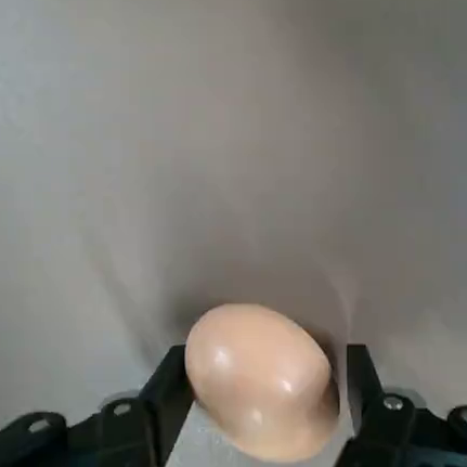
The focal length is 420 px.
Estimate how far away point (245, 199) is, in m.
0.166
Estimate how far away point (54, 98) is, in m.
0.171
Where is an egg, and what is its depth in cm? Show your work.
Location: (261, 377)
Edges: (208, 311), (320, 450)
Apparent size = sqrt((320 - 208)^2 + (450 - 311)^2) = 179 px
True size: about 5.9 cm
Distance = focal length * true size / apparent size = 420 * 5.9 / 179 = 13.8 cm
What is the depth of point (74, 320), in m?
0.165
